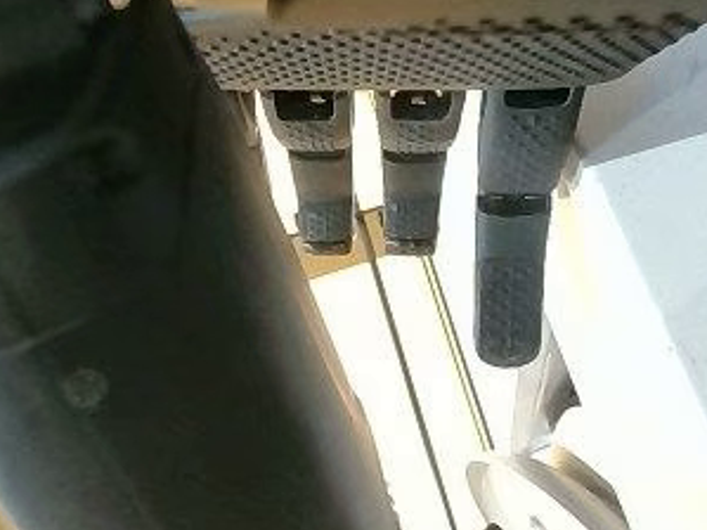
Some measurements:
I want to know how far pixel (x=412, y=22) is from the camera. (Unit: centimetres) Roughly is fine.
approximately 7 cm
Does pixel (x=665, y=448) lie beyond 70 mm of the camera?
yes
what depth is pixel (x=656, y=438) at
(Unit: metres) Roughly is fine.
approximately 0.14 m
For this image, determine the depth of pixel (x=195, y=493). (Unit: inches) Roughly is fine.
approximately 2 in
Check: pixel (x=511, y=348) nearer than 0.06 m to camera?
no
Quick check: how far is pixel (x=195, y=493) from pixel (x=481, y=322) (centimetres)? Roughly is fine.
approximately 10 cm
